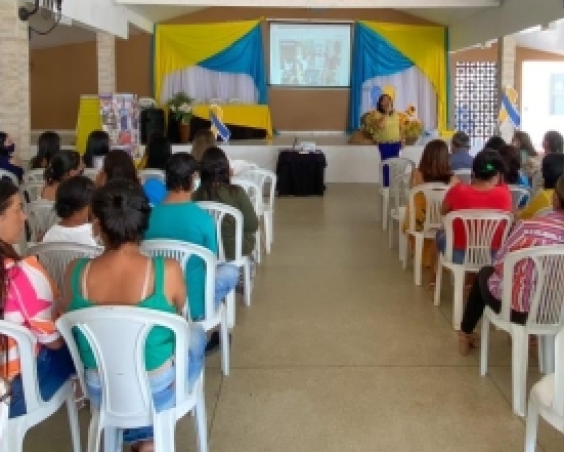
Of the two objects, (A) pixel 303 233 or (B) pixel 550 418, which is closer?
(B) pixel 550 418

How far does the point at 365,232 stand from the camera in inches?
253

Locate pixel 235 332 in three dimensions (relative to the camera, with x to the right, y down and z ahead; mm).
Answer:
(-251, 579, 3762)

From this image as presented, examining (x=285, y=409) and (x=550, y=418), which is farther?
(x=285, y=409)

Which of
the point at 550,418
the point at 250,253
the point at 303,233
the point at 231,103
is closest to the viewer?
the point at 550,418

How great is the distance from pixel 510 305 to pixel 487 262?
0.82 metres

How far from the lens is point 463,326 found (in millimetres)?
3380

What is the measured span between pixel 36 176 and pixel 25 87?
154 centimetres

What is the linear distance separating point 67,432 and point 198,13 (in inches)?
434

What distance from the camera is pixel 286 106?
12.8 metres

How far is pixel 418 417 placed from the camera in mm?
2781

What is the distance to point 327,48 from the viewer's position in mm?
12545

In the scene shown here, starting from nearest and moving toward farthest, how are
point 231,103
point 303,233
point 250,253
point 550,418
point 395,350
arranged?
point 550,418 → point 395,350 → point 250,253 → point 303,233 → point 231,103

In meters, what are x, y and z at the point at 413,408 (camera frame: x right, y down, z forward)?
(0.55, 0.76, 2.86)

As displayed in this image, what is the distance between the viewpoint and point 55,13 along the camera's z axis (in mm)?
6940

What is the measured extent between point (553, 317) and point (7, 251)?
82.6 inches

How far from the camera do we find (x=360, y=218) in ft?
23.3

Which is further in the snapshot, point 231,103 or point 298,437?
point 231,103

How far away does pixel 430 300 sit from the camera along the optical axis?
4.31 m

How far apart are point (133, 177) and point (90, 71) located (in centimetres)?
983

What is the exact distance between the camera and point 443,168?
4748 millimetres

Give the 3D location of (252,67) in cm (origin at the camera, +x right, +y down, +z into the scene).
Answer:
(-55, -297, 1231)

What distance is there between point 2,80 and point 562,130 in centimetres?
1086
